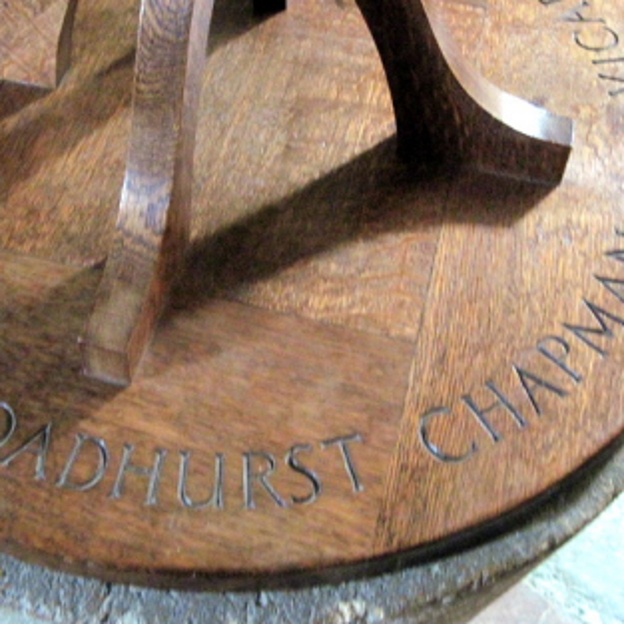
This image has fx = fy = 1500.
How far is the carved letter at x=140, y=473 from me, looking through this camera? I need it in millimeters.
886mm, roughly.
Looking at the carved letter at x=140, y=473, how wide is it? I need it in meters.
Looks like 0.037m.
